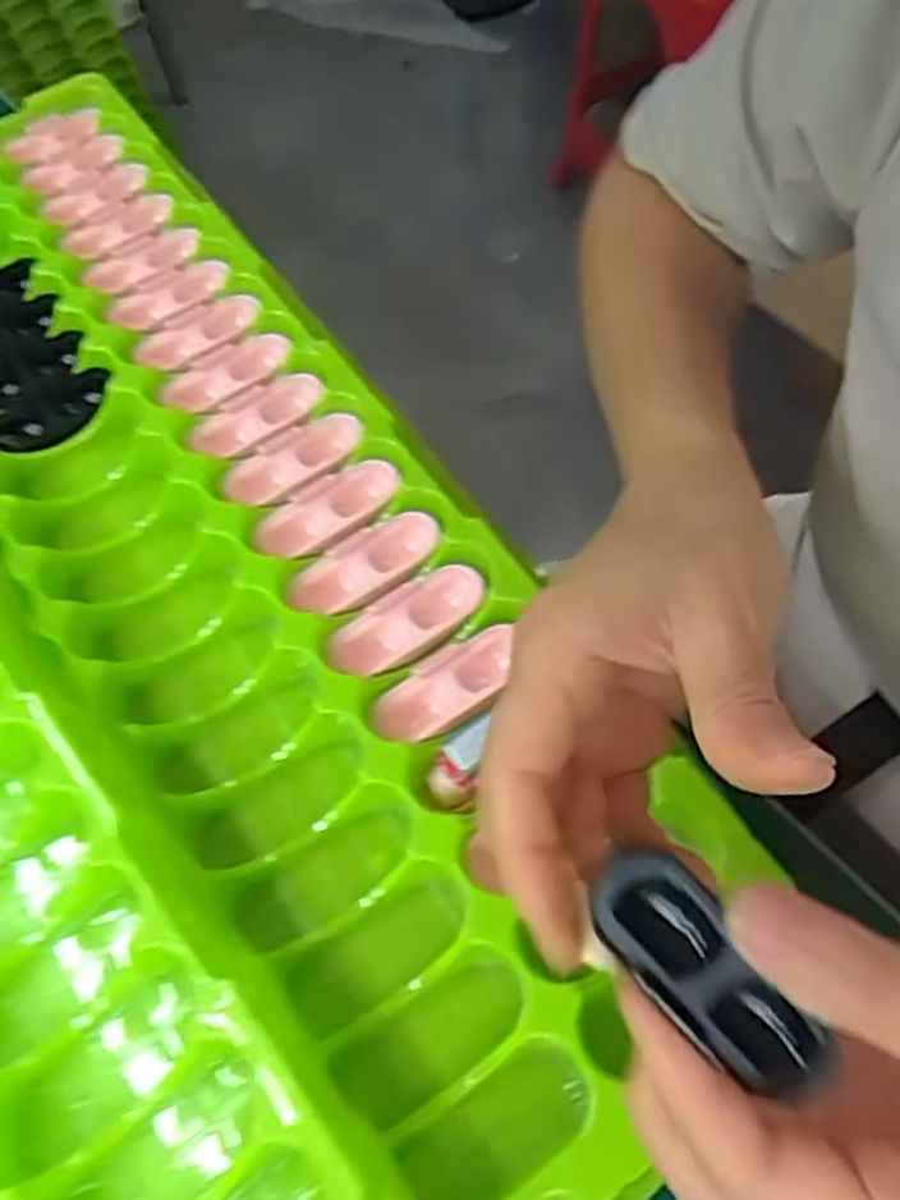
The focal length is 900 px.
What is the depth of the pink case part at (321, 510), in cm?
37.4
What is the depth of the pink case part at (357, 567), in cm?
35.6
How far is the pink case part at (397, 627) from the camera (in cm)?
34.4
